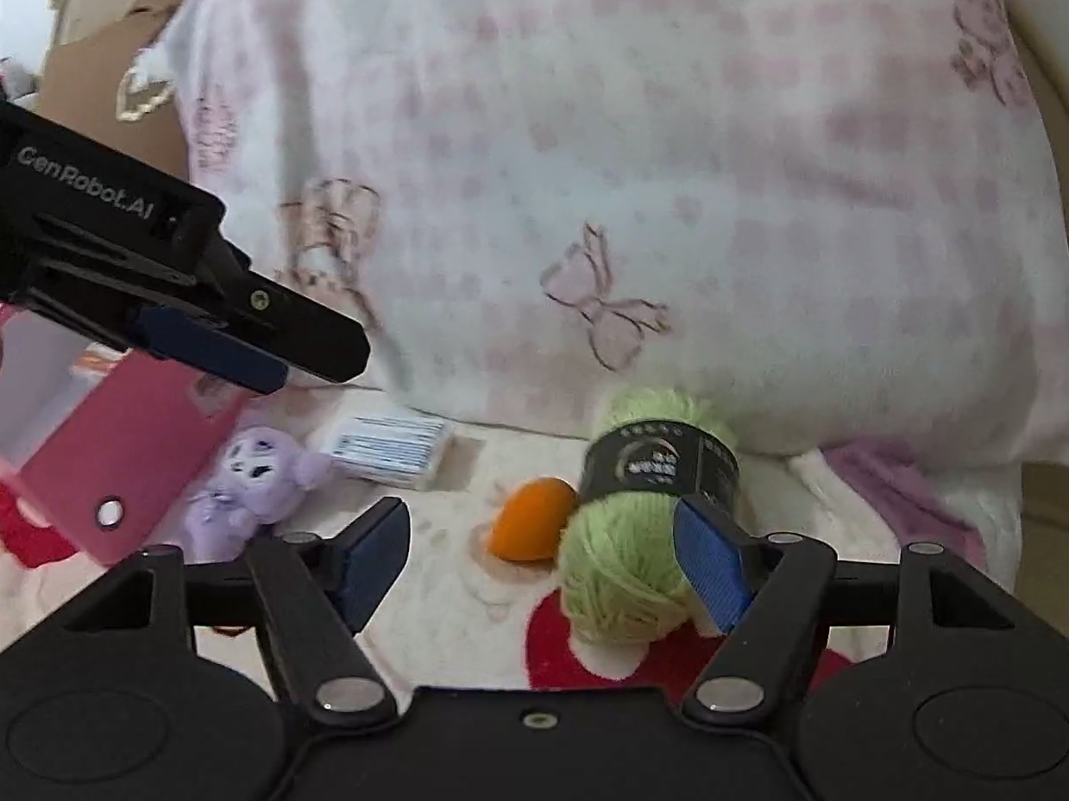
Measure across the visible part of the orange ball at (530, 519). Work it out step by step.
Actual size ≈ 4.7 cm
Opposite edges: (512, 564), (547, 478)
Apparent size = √((547 − 512)² + (564 − 478)²) = 93 px
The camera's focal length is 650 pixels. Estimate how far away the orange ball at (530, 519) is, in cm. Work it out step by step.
Depth = focal length × actual size / apparent size = 650 × 4.7 / 93 = 32.8 cm
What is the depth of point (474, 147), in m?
0.354
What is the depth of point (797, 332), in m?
0.282
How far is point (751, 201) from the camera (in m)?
0.284
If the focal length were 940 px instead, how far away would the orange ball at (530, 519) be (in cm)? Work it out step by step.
Depth = focal length × actual size / apparent size = 940 × 4.7 / 93 = 47.5 cm
